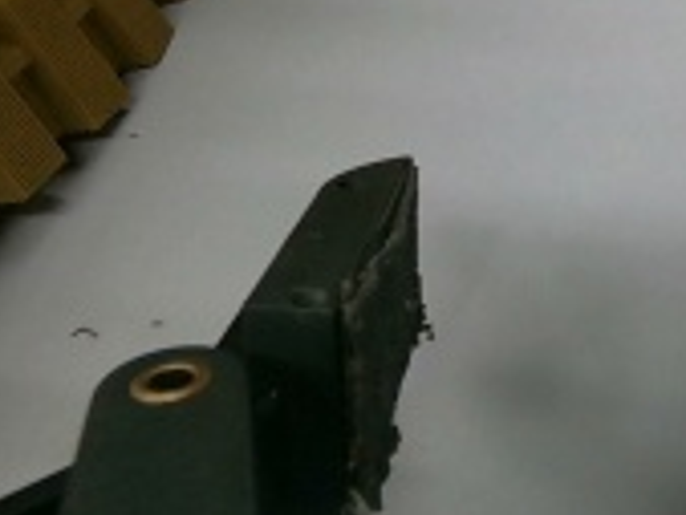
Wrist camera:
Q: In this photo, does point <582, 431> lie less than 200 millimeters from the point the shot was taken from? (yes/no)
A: yes
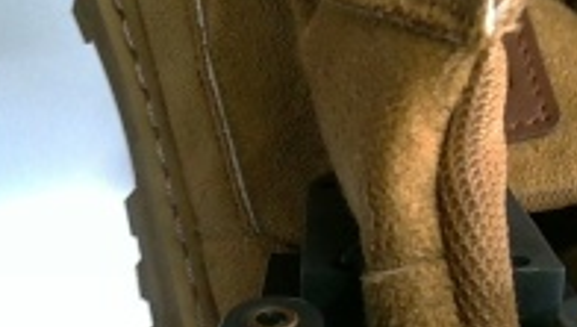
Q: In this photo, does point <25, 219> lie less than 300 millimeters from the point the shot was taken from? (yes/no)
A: no
